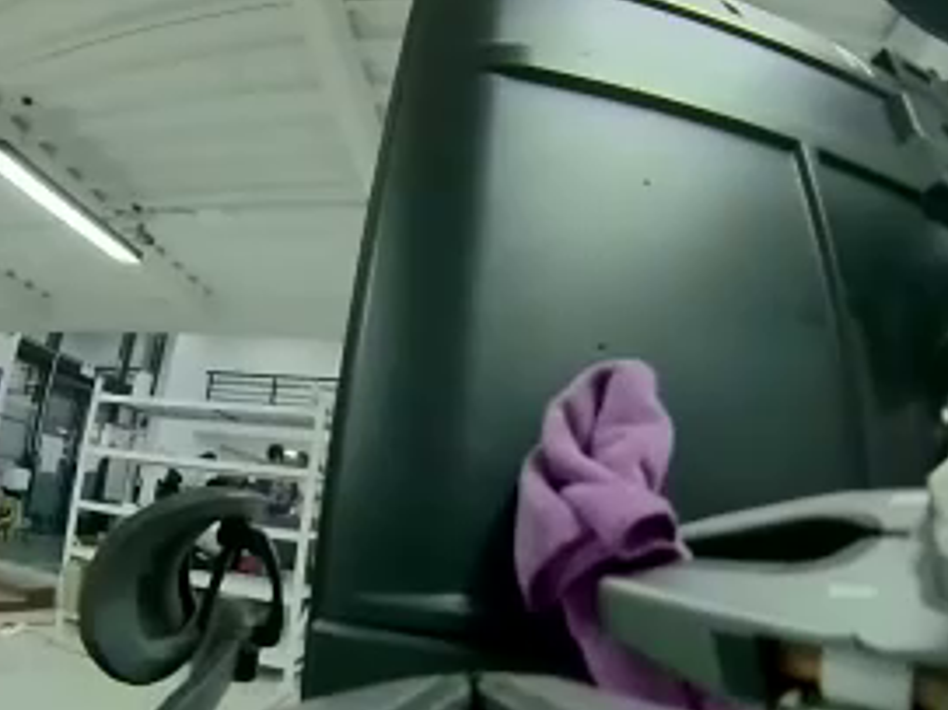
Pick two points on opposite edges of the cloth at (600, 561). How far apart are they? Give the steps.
Real size ≈ 5.5 cm
Endpoints: (515, 587), (679, 539)
Size in pixels = √((679 - 515)² + (587 - 539)²) = 171 px
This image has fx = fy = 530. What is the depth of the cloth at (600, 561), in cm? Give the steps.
Distance = focal length · real size / size in pixels = 530 · 5.5 / 171 = 17.0 cm
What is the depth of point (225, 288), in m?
3.800
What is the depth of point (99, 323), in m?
3.908
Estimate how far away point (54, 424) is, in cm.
424.2
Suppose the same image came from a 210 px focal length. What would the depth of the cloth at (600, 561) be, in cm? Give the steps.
Distance = focal length · real size / size in pixels = 210 · 5.5 / 171 = 6.8 cm
